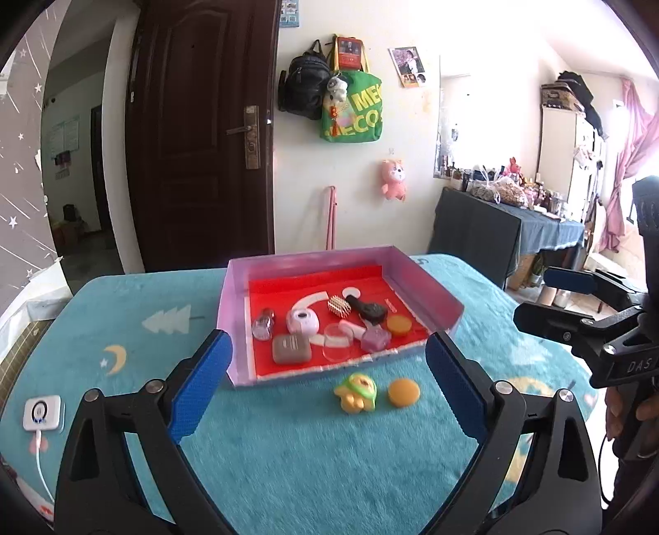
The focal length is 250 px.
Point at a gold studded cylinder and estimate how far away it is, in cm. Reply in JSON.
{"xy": [339, 305], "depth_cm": 38.1}
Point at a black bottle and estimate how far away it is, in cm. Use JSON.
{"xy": [367, 310], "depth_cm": 36.7}
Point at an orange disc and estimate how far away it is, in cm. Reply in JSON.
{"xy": [398, 323], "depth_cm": 34.3}
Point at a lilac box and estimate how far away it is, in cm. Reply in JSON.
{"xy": [428, 288], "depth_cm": 37.9}
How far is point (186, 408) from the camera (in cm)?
6.3
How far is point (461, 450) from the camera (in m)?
0.178
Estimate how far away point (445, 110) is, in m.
1.274
